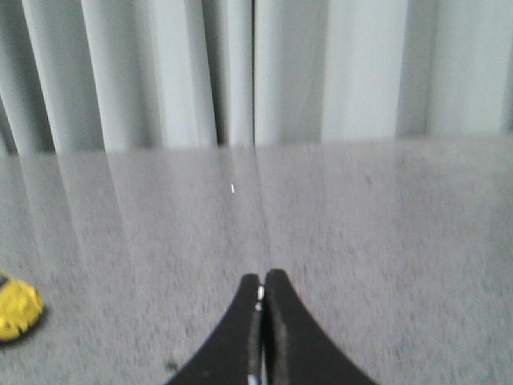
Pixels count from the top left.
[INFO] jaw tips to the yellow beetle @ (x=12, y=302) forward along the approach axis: 136 mm
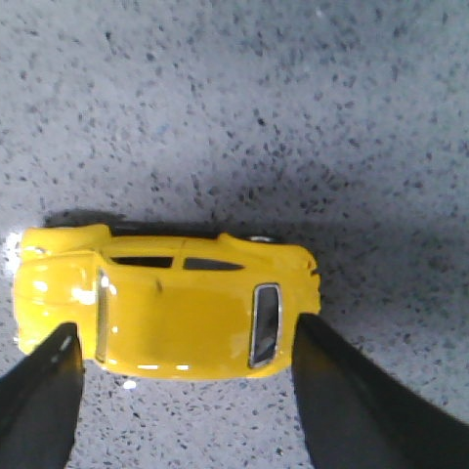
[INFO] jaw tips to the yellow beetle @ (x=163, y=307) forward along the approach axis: 23 mm
